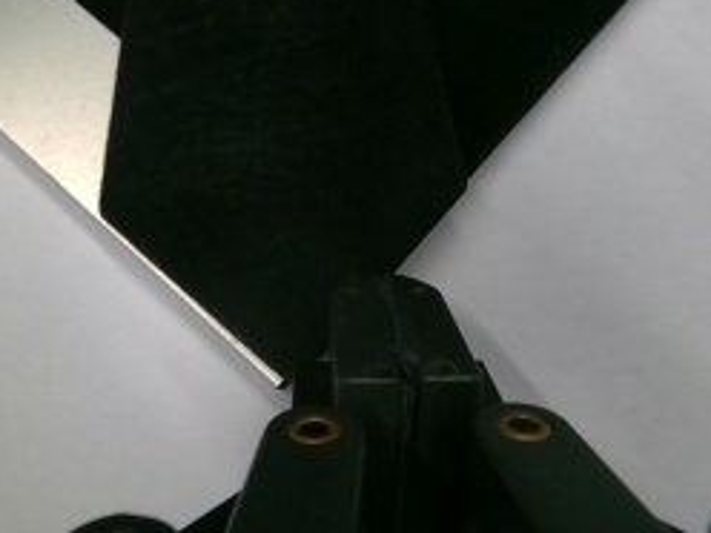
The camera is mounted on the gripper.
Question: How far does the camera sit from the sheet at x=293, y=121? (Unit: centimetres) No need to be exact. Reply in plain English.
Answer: The sheet at x=293, y=121 lies at roughly 10 cm from the camera.

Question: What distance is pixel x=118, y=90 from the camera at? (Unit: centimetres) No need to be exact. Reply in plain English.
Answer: Pixel x=118, y=90 is at a depth of 12 cm.

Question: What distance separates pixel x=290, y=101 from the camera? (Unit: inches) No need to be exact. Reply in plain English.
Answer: The camera sees pixel x=290, y=101 at a depth of 4 in.

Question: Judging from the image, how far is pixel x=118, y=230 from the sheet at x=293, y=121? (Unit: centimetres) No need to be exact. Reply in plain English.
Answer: Straight-line distance, pixel x=118, y=230 to the sheet at x=293, y=121: 4 cm.

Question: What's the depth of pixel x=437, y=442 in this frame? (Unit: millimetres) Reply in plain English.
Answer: The z-distance from the camera to pixel x=437, y=442 is 76 mm.

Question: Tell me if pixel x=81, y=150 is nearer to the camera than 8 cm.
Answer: no

